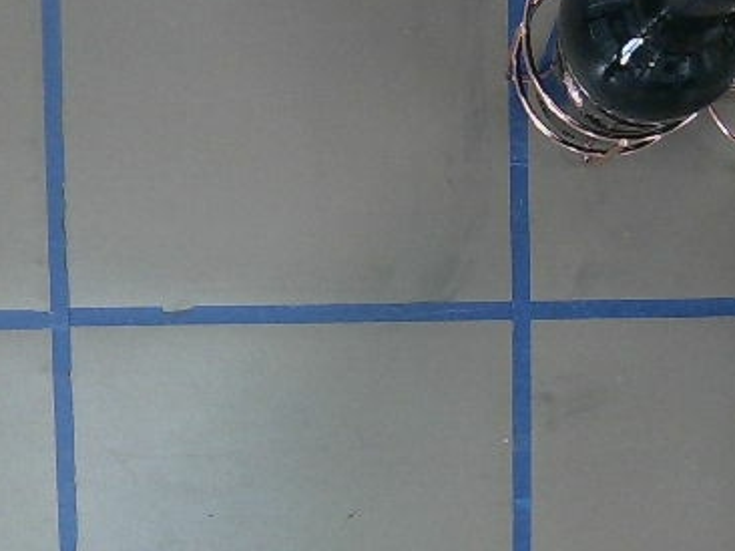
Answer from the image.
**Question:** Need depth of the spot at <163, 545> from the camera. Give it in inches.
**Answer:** Around 20.0 in

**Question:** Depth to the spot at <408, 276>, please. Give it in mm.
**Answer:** Around 492 mm

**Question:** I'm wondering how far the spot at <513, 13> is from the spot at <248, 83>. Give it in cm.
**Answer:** Around 14.3 cm

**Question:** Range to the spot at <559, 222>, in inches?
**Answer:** Around 19.0 in

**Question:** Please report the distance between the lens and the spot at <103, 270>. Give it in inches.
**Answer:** Around 20.0 in

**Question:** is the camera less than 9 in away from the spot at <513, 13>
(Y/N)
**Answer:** N

